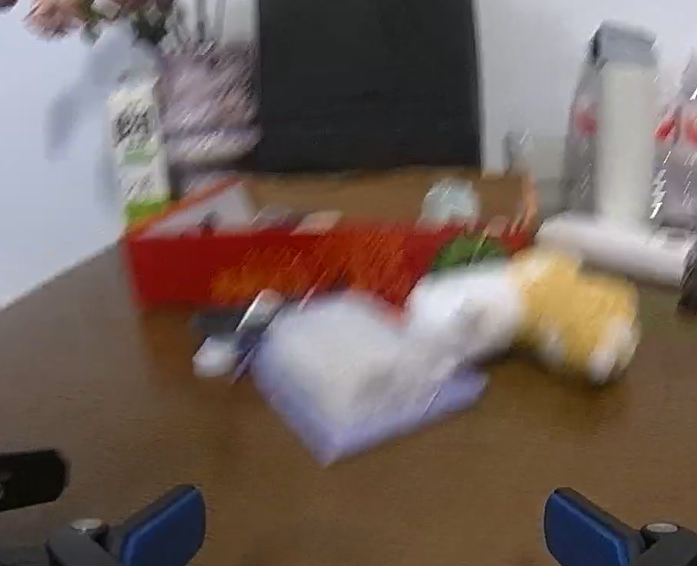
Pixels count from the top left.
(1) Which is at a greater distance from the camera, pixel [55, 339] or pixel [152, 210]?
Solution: pixel [152, 210]
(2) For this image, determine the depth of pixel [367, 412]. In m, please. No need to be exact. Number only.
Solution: 0.29
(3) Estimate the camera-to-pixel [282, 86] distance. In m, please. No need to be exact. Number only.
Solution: 0.64
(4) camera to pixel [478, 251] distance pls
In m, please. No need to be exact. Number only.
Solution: 0.39
